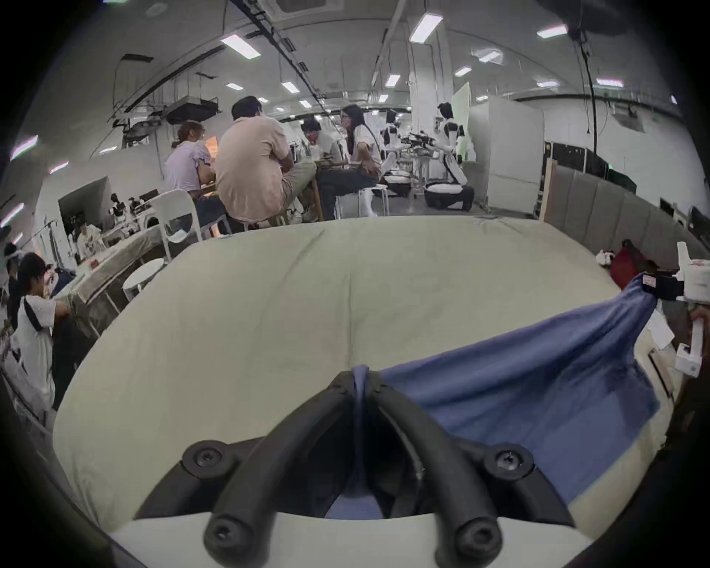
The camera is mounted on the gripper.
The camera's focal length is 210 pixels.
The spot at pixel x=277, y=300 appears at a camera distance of 44.1 centimetres.
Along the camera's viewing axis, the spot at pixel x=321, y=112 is 569.6 centimetres out.
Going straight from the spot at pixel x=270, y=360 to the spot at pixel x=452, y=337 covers 30.4 centimetres.
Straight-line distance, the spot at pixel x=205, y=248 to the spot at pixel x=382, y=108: 775.3 centimetres.
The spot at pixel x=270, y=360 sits 30.8 centimetres from the camera.
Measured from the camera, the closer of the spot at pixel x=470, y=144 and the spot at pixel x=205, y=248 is the spot at pixel x=205, y=248.
